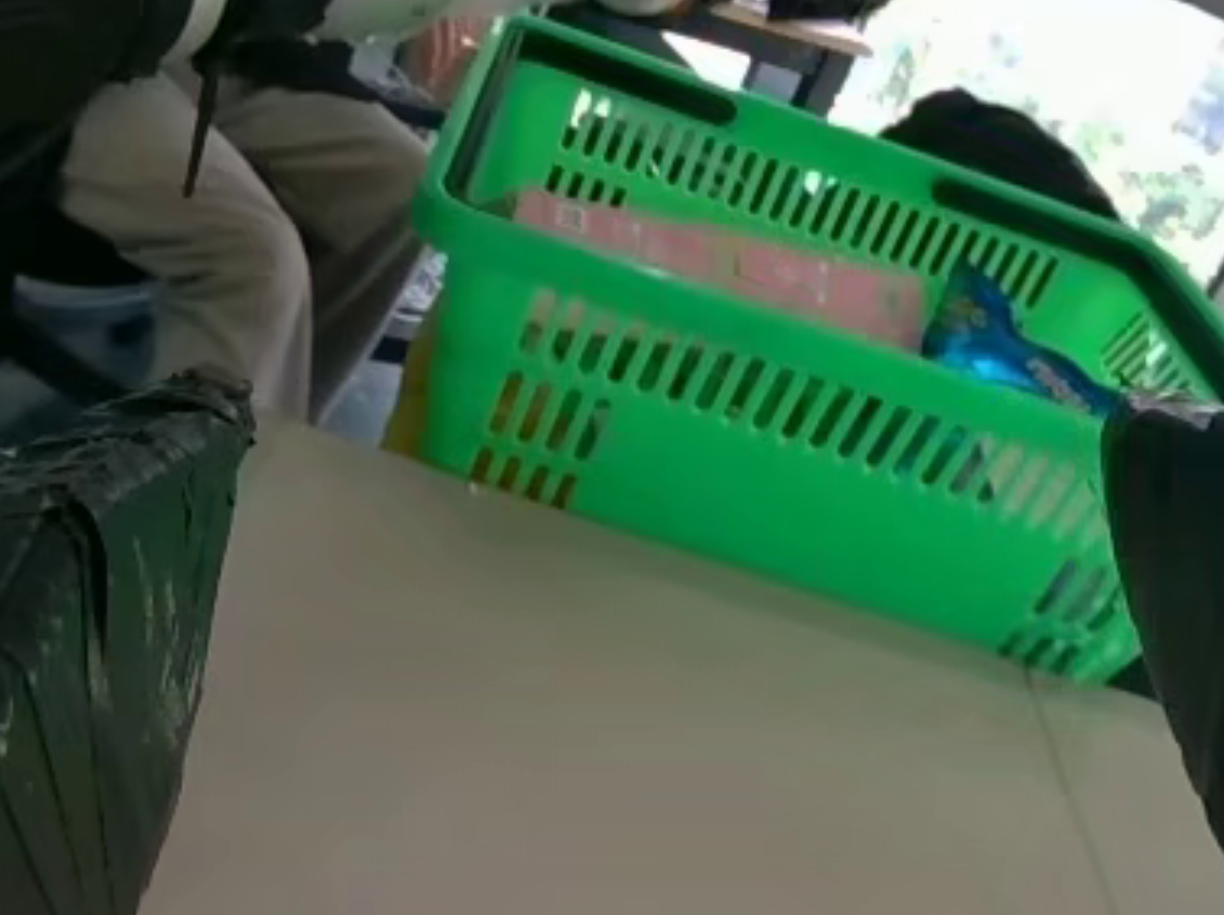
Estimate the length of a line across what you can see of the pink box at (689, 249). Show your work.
Actual span ≈ 22.4 cm
Edge pixels: (519, 201), (925, 317)
Span in pixels = √((925 − 519)² + (317 − 201)²) = 422 px
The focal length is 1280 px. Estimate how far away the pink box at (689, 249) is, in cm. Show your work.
Distance = focal length × actual span ÷ span in pixels = 1280 × 22.4 ÷ 422 = 67.9 cm
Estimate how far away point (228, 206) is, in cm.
97.2
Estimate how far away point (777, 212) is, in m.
0.705
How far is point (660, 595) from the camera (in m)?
0.445
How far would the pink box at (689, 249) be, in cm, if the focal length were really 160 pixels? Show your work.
Distance = focal length × actual span ÷ span in pixels = 160 × 22.4 ÷ 422 = 8.5 cm
